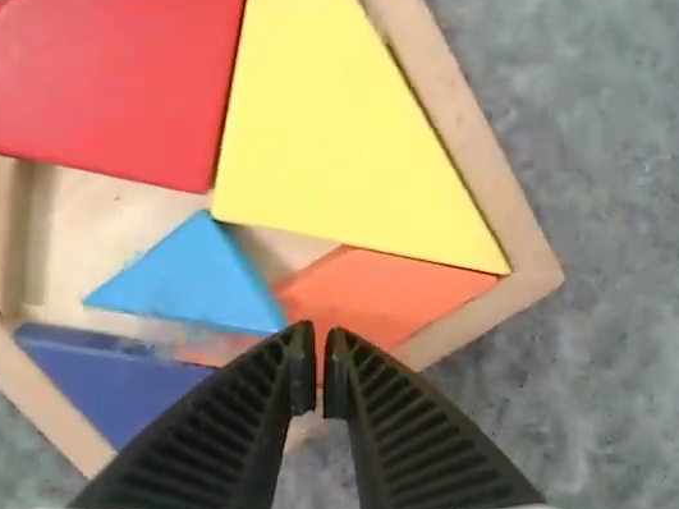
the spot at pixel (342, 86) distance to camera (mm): 117
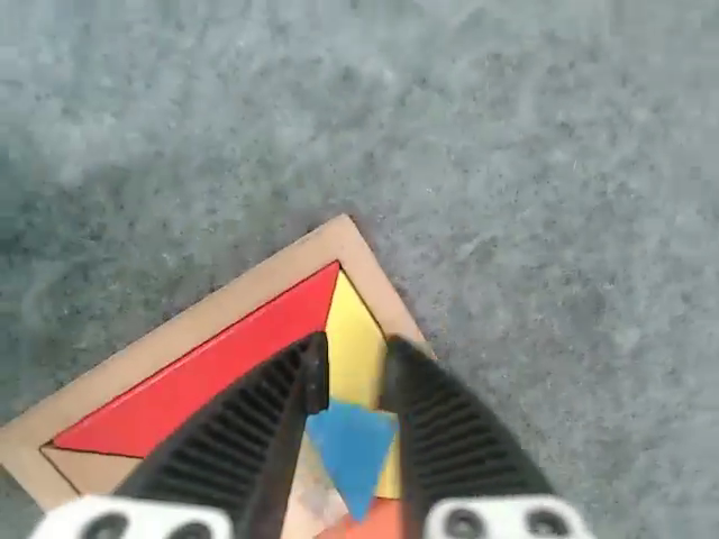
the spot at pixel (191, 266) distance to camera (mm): 154
